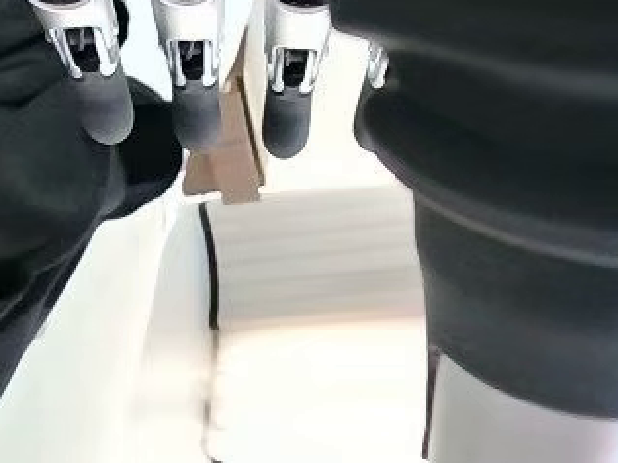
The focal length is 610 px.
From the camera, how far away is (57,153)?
0.764 ft

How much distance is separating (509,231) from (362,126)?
2.1 cm

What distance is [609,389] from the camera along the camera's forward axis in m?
0.071

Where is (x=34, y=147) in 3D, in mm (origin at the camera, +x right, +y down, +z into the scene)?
(-105, -33, 229)

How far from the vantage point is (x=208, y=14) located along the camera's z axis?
0.445 feet

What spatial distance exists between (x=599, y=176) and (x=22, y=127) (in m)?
0.223

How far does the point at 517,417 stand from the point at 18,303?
20.9 centimetres

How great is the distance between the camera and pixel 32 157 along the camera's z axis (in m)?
0.227

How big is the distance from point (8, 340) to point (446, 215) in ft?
0.711

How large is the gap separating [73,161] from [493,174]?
0.678 feet

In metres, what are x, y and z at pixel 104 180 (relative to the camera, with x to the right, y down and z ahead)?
(-0.081, -0.020, 0.238)

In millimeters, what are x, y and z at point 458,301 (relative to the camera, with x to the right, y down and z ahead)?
(18, 9, 76)

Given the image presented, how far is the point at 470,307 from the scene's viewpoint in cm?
7.5

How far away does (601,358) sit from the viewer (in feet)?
0.225

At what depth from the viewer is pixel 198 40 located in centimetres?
14.3

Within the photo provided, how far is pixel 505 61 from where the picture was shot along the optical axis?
0.188ft

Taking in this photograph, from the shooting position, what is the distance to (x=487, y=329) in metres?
0.075

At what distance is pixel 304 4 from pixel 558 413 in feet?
0.313
